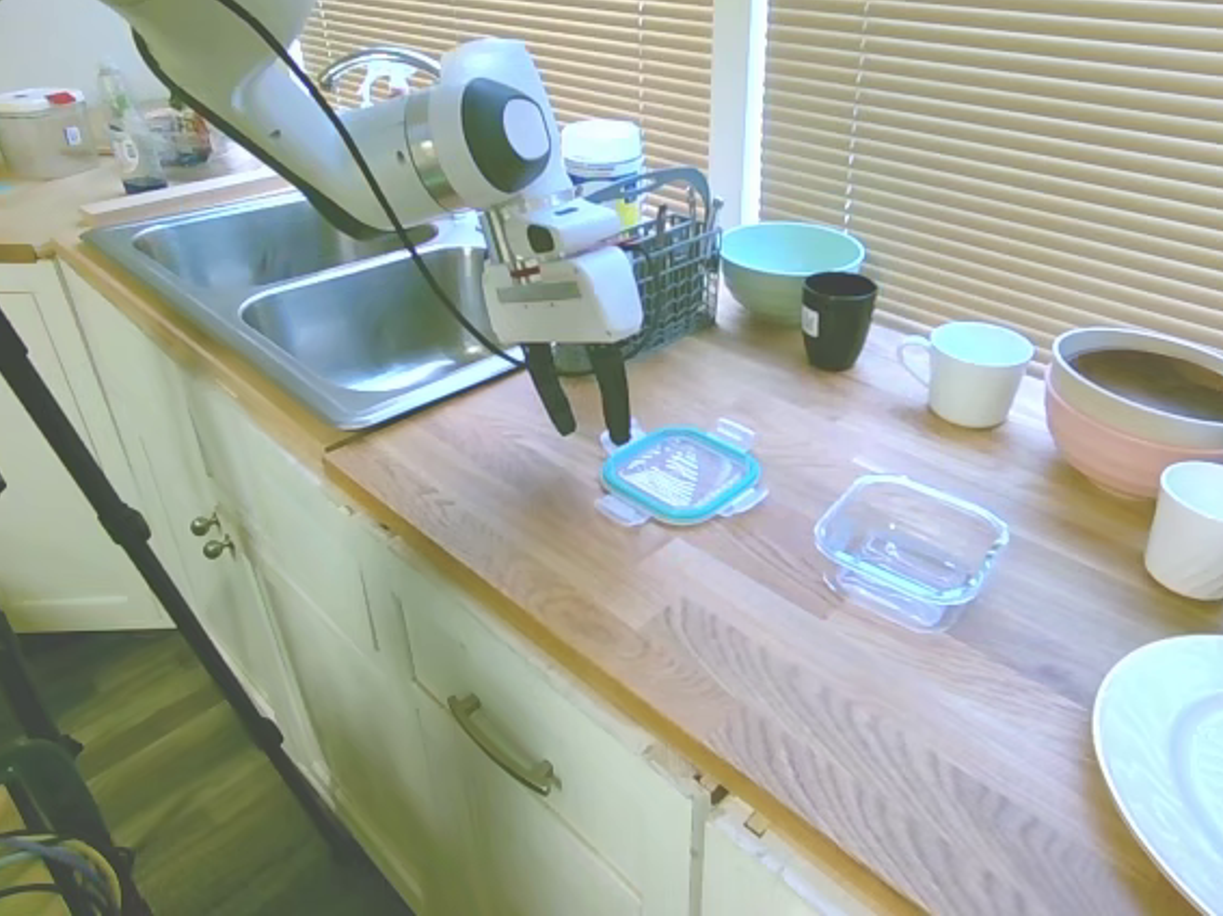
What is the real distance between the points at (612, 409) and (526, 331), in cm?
11.9
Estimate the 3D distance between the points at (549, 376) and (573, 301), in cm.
12.2
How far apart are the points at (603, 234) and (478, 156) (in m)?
0.13
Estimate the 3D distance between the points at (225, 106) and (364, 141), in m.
0.12
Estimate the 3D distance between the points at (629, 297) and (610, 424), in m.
0.12
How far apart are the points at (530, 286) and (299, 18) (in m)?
0.34
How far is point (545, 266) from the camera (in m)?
0.70
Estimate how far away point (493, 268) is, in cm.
79.2
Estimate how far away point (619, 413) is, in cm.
75.0
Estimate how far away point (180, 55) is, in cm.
44.6
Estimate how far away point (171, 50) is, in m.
0.44
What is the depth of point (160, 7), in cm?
39.9
